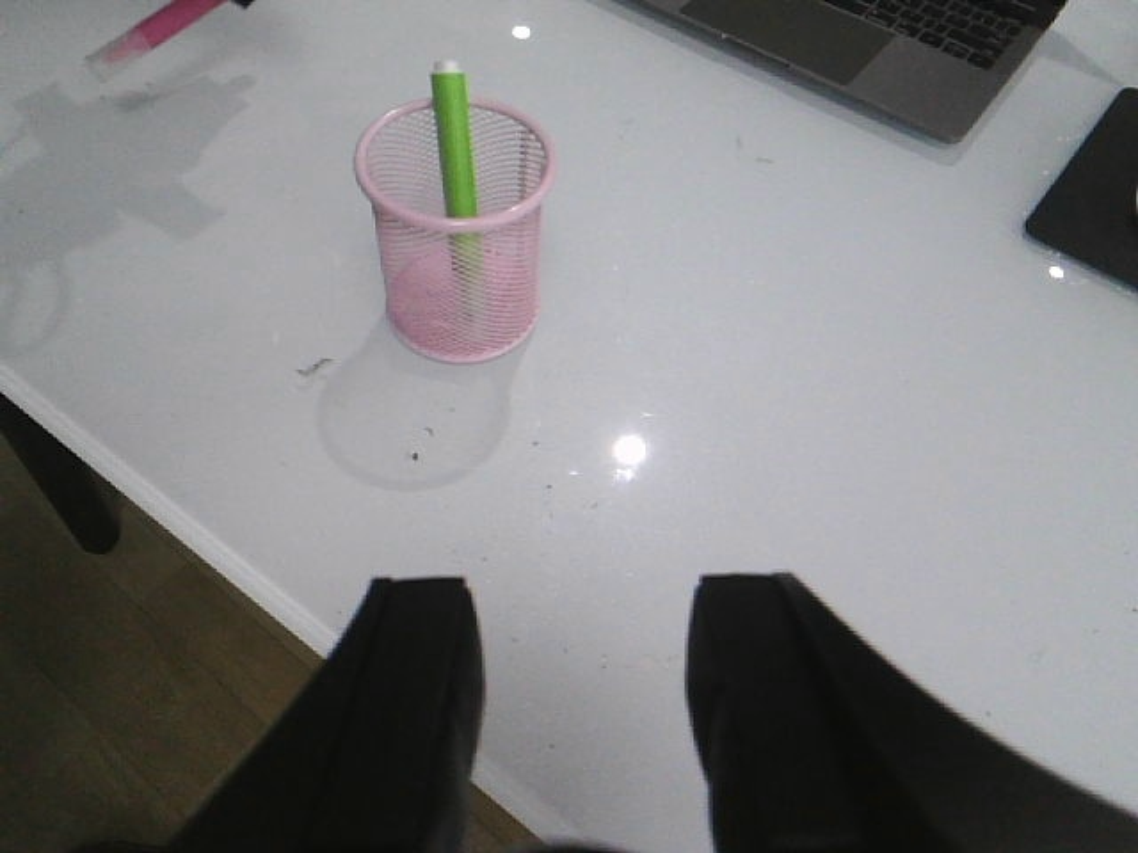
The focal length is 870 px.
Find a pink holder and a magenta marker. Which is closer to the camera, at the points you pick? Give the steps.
Pink holder: pixel (459, 276), depth ~ 39.9 cm
Magenta marker: pixel (116, 57), depth ~ 53.7 cm
Compare the depths: 39.9 < 53.7
Closer to the camera: pink holder
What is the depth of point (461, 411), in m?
0.43
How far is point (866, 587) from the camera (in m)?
0.39
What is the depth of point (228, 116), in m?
0.55
